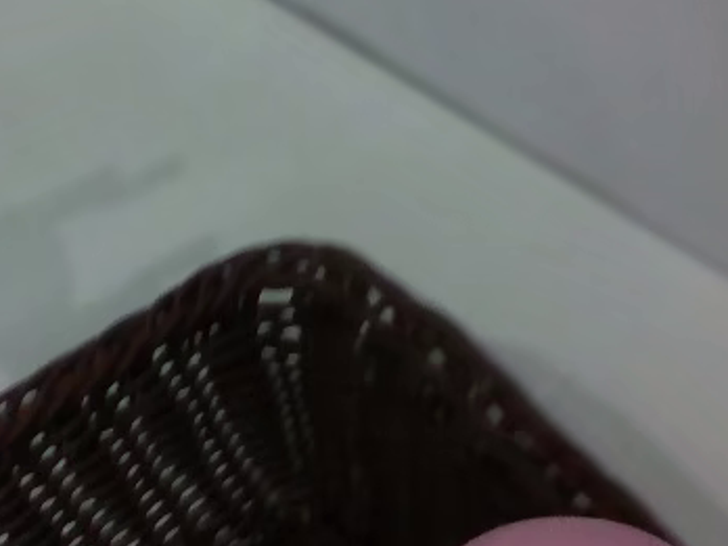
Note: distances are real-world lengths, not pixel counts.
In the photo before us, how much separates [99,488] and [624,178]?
22.0 centimetres

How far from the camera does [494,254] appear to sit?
50.6 centimetres

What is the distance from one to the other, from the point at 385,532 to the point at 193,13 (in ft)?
1.15

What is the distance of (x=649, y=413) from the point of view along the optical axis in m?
0.44

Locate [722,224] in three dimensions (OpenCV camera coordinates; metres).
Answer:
(0.121, -0.017, 0.444)

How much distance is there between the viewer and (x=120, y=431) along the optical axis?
40.3 centimetres

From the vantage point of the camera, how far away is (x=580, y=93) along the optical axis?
45.6 centimetres

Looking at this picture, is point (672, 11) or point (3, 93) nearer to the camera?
point (672, 11)

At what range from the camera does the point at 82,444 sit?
0.40 m

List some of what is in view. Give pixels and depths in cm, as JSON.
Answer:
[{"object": "basket", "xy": [145, 534], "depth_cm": 42.2}]

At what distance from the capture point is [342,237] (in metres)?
0.53

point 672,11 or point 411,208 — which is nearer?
point 672,11

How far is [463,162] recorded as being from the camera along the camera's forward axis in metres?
0.54

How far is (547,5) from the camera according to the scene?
1.408 ft

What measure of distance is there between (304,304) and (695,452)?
13.8cm

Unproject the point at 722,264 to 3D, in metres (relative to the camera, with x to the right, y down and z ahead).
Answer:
(0.126, -0.003, 0.463)

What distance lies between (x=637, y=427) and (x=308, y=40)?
276 millimetres

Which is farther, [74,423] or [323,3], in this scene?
[323,3]
